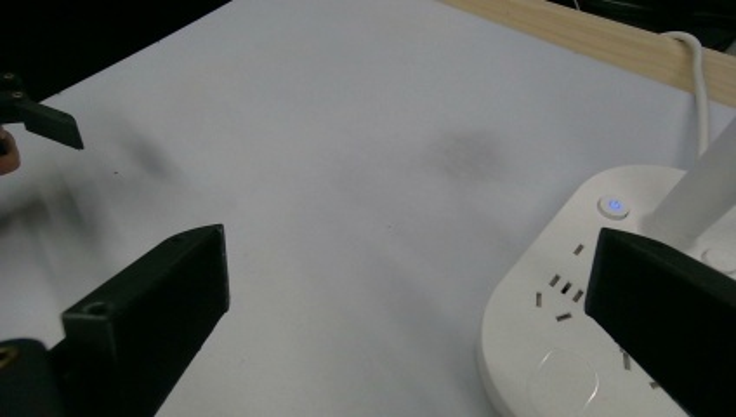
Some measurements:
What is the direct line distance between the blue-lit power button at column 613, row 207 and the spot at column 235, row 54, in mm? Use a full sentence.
The real-world distance between the blue-lit power button at column 613, row 207 and the spot at column 235, row 54 is approximately 401 mm.

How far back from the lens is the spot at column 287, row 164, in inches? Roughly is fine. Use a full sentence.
Along the camera's viewing axis, the spot at column 287, row 164 is 12 in out.

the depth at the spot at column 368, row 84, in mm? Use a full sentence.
From the lens, the spot at column 368, row 84 is about 358 mm away.

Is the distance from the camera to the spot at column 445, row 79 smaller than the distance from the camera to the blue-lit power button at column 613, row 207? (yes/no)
No.

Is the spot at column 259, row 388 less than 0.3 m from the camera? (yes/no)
Yes.

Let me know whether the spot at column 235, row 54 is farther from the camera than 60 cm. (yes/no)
No.

